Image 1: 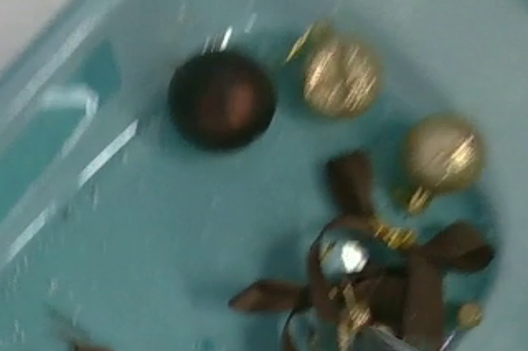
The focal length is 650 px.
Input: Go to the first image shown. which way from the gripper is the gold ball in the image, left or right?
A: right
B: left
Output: A
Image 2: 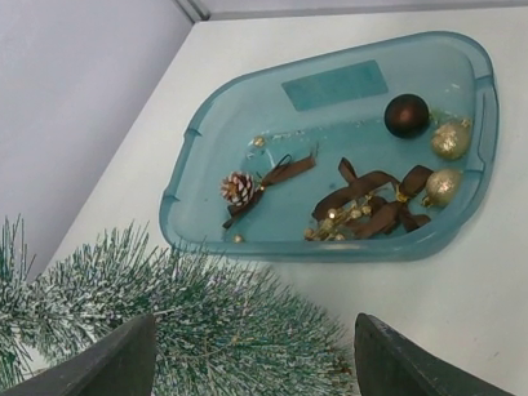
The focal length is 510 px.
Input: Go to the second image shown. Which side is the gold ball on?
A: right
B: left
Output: A
